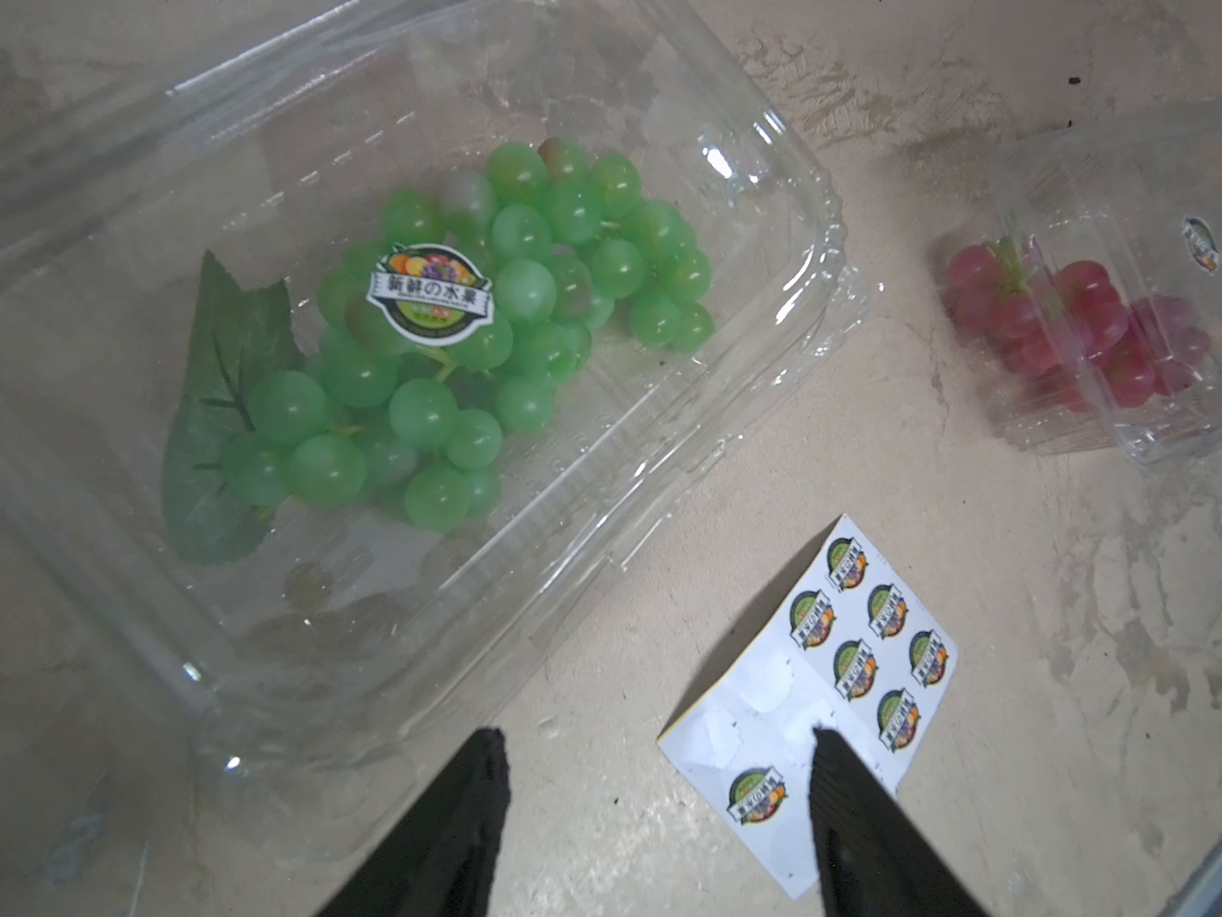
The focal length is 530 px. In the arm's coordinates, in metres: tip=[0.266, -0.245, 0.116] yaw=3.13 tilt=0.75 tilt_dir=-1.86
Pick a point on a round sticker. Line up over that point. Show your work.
Round sticker: at (430, 293)
Going straight down, the gripper lands at: (594, 678)
Error right in the picture ≈ -0.049 m
Error up in the picture ≈ 0.086 m
Picture right, in the arm's axes = (cos(yaw), sin(yaw)) = (cos(3.13), sin(3.13)) = (-1.000, 0.012)
Picture up, in the arm's axes = (-sin(yaw), cos(yaw)) = (-0.012, -1.000)
Move = error right × picture right + error up × picture up = -0.049 × (-1.000, 0.012) + 0.086 × (-0.012, -1.000) = (0.048, -0.087) m
Goal = tip + move = (0.266, -0.245) + (0.048, -0.087) = (0.314, -0.332) m
Distance to move = √(0.048² + (-0.087)²) = 0.099 m
Lined up already (within 0.02 m)? 0.099 ≥ 0.02, so no
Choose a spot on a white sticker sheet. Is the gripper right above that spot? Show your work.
White sticker sheet: at (854, 679)
Going straight down, the gripper lands at: (594, 678)
Error right in the picture ≈ 0.101 m
Error up in the picture ≈ -0.003 m
Picture right, in the arm's axes = (cos(yaw), sin(yaw)) = (cos(3.13), sin(3.13)) = (-1.000, 0.012)
Picture up, in the arm's axes = (-sin(yaw), cos(yaw)) = (-0.012, -1.000)
Move = error right × picture right + error up × picture up = 0.101 × (-1.000, 0.012) + (-0.003) × (-0.012, -1.000) = (-0.101, 0.004) m
Goal = tip + move = (0.266, -0.245) + (-0.101, 0.004) = (0.165, -0.241) m
Distance to move = √((-0.101)² + 0.004²) = 0.101 m
Lined up (within 0.02 m)? 0.101 ≥ 0.02, so no
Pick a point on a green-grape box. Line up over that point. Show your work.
Green-grape box: at (668, 457)
Going straight down, the gripper lands at: (594, 678)
Error right in the picture ≈ 0.026 m
Error up in the picture ≈ 0.077 m
Picture right, in the arm's axes = (cos(yaw), sin(yaw)) = (cos(3.13), sin(3.13)) = (-1.000, 0.012)
Picture up, in the arm's axes = (-sin(yaw), cos(yaw)) = (-0.012, -1.000)
Move = error right × picture right + error up × picture up = 0.026 × (-1.000, 0.012) + 0.077 × (-0.012, -1.000) = (-0.027, -0.077) m
Goal = tip + move = (0.266, -0.245) + (-0.027, -0.077) = (0.239, -0.322) m
Distance to move = √((-0.027)² + (-0.077)²) = 0.082 m
Lined up already (within 0.02 m)? 0.082 ≥ 0.02, so no
